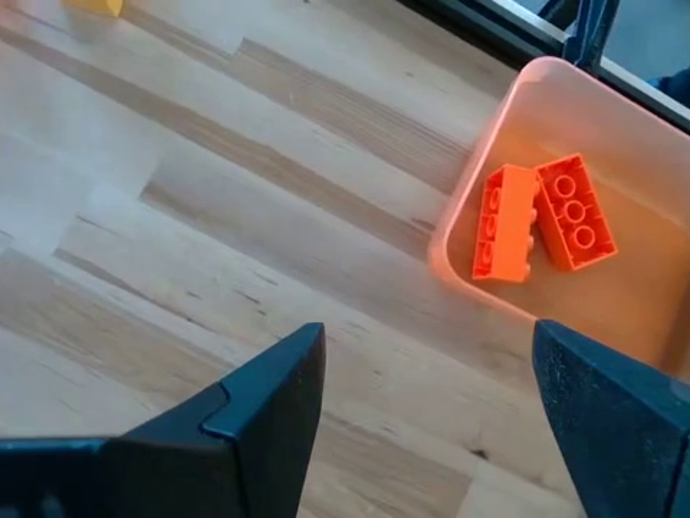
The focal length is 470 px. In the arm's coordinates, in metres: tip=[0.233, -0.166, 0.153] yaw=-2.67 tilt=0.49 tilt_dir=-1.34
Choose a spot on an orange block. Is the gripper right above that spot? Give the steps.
Orange block: at (513, 186)
Spot straight below the gripper: (370, 322)
Error right in the image: about 0.077 m
Error up in the image: about 0.076 m
Image right, in the arm's axes = (cos(yaw), sin(yaw)) = (cos(-2.67), sin(-2.67)) = (-0.891, -0.454)
Image up, in the arm's axes = (-sin(yaw), cos(yaw)) = (0.454, -0.891)
Move = error right * image right + error up * image up = 0.077 * (-0.891, -0.454) + 0.076 * (0.454, -0.891) = (-0.034, -0.103) m
New position = tip + move = (0.233, -0.166) + (-0.034, -0.103) = (0.199, -0.269) m
Length of the move = sqrt((-0.034)^2 + (-0.103)^2) = 0.108 m
Lined up (within 0.02 m)? 0.108 >= 0.02, so no
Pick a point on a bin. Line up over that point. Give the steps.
Bin: at (683, 301)
Spot straight below the gripper: (370, 322)
Error right in the image: about 0.211 m
Error up in the image: about 0.014 m
Image right, in the arm's axes = (cos(yaw), sin(yaw)) = (cos(-2.67), sin(-2.67)) = (-0.891, -0.454)
Image up, in the arm's axes = (-sin(yaw), cos(yaw)) = (0.454, -0.891)
Move = error right * image right + error up * image up = 0.211 * (-0.891, -0.454) + 0.014 * (0.454, -0.891) = (-0.182, -0.108) m
New position = tip + move = (0.233, -0.166) + (-0.182, -0.108) = (0.051, -0.274) m
Length of the move = sqrt((-0.182)^2 + (-0.108)^2) = 0.212 m
Lined up to begin with (within 0.02 m)? 0.212 >= 0.02, so no
